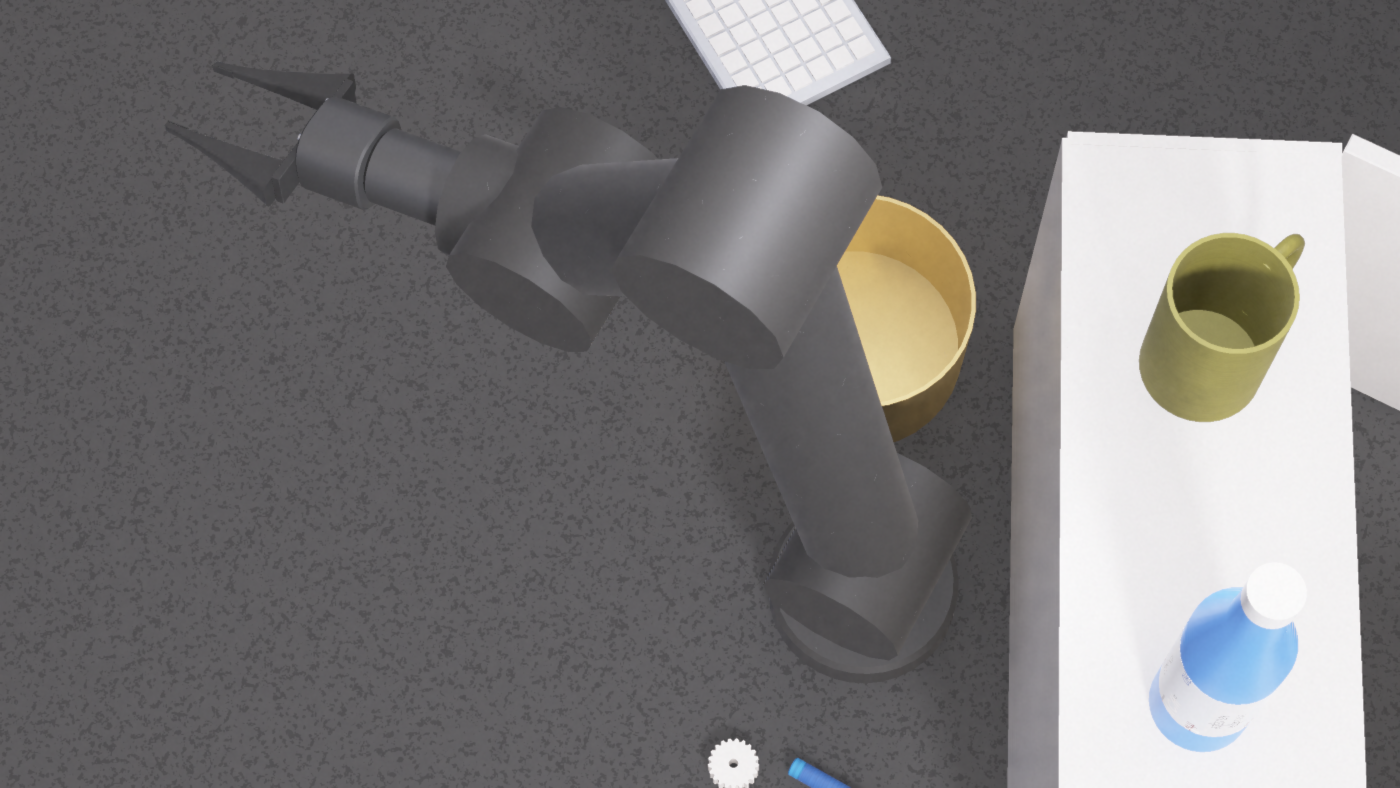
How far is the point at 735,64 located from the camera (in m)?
1.97

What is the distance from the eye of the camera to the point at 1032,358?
68.24 inches

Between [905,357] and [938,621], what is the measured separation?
0.22 meters

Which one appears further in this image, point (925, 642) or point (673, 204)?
point (925, 642)

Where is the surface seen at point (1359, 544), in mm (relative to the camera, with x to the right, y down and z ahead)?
(488, 111, 1831)

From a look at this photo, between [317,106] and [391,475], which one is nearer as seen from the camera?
[317,106]

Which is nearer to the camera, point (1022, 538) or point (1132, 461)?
point (1132, 461)

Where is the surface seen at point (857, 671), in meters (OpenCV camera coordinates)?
(0.113, 0.199, 1.771)

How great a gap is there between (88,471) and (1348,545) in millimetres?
934

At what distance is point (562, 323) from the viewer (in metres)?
1.52

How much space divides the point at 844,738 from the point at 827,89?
0.52m

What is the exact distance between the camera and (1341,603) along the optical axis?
148.3cm

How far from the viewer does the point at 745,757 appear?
5.802ft

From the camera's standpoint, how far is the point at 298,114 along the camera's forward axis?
197.7 centimetres

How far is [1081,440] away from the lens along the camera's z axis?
1524 mm

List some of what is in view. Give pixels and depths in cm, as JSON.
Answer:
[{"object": "bottle", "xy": [1229, 660], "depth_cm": 130.6}, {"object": "mug", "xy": [1224, 312], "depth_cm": 154.3}]

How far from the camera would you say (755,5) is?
198.6cm

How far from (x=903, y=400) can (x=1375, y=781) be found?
43.3 centimetres
